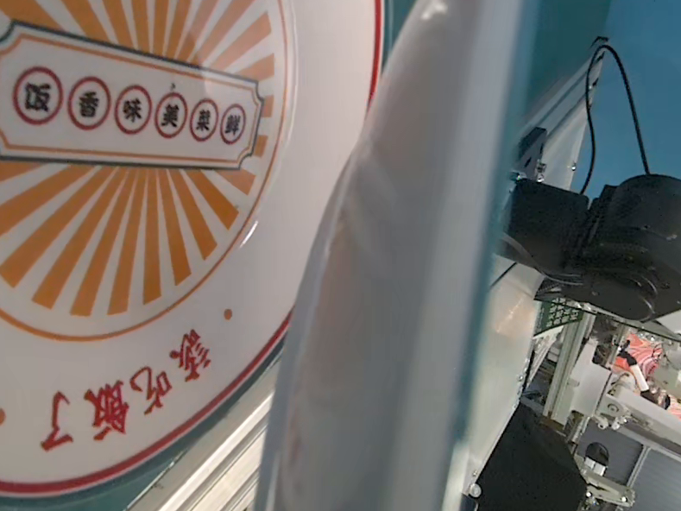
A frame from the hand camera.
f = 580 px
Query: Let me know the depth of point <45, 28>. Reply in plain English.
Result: Somewhere near 11.3 cm.
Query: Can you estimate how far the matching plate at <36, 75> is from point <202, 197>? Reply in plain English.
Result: ~6.6 cm
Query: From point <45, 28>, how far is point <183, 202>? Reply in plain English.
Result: About 6.5 cm, straight-line.
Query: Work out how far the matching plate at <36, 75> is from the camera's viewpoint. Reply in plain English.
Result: Roughly 11.6 cm.
